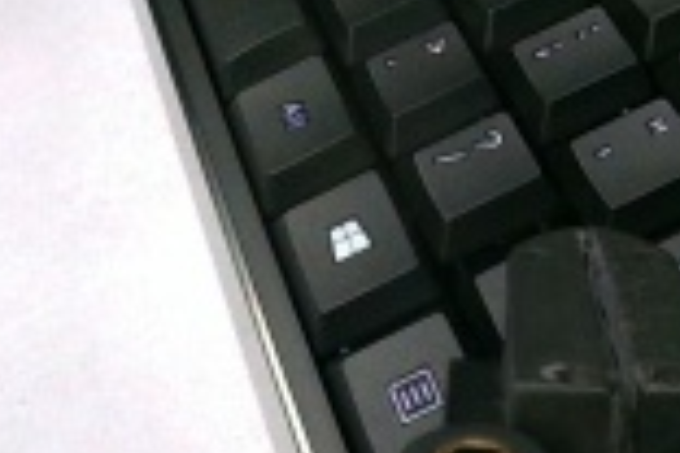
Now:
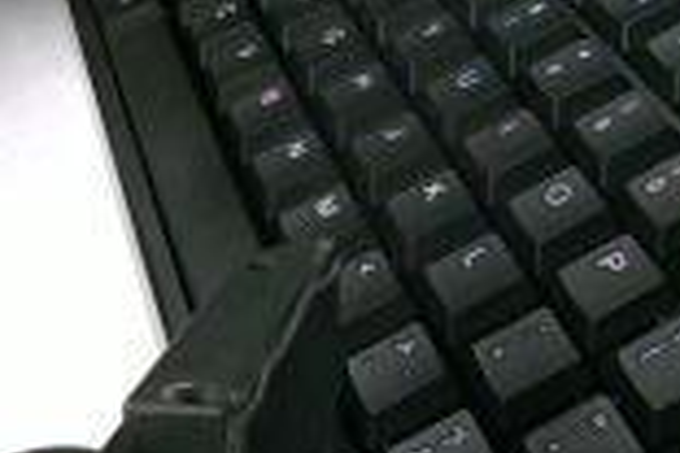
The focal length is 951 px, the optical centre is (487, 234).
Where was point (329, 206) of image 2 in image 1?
out of view
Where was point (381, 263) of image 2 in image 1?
out of view
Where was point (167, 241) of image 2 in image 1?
out of view
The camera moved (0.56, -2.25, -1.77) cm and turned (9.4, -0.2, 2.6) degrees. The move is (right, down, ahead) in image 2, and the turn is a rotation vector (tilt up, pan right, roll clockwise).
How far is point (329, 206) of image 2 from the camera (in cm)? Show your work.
Same point in image 1: out of view, so can't triangulate
Depth by eye ≈ 18.2 cm
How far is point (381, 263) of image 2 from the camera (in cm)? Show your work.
Same point in image 1: out of view, so can't triangulate
Depth by eye ≈ 17.0 cm
